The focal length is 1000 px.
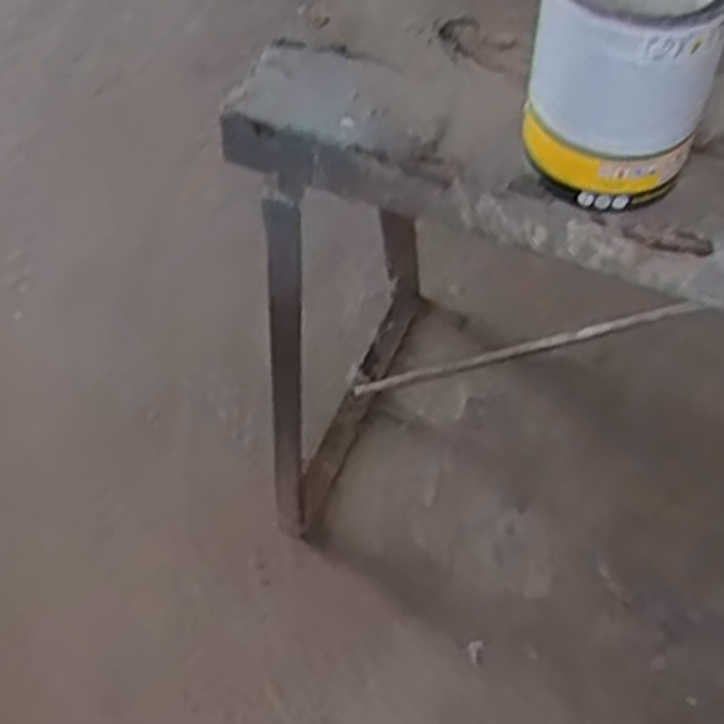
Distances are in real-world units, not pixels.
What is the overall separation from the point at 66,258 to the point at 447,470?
1.699ft

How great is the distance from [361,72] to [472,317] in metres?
0.526

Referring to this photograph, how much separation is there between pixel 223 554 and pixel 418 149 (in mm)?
464

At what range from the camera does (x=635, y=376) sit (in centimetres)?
103.2

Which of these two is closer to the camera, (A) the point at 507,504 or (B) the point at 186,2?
(A) the point at 507,504

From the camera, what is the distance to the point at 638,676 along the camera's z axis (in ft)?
2.910

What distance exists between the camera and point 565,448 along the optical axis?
97.1 cm

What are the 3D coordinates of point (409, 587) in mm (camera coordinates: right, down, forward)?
(44, 207, 927)

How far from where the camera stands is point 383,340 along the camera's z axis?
41.38 inches

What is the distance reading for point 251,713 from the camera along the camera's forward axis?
859 mm

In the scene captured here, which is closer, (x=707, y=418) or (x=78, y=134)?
(x=707, y=418)

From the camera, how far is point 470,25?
672mm

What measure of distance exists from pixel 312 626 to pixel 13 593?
0.263m

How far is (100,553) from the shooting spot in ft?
2.985

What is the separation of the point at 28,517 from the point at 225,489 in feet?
0.588

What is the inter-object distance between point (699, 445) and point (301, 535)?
44.0 centimetres

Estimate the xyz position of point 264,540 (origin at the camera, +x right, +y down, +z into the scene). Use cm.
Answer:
(-8.8, 16.3, 92.1)

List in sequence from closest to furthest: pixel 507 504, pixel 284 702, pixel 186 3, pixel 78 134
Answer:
pixel 284 702, pixel 507 504, pixel 78 134, pixel 186 3

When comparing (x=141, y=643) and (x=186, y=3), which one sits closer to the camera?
(x=141, y=643)

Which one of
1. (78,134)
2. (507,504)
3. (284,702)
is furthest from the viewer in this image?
(78,134)

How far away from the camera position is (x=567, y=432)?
98.7 centimetres

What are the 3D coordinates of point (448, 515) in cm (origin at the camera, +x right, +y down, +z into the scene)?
(8.4, 14.8, 96.7)

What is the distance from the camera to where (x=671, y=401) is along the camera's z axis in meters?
1.035
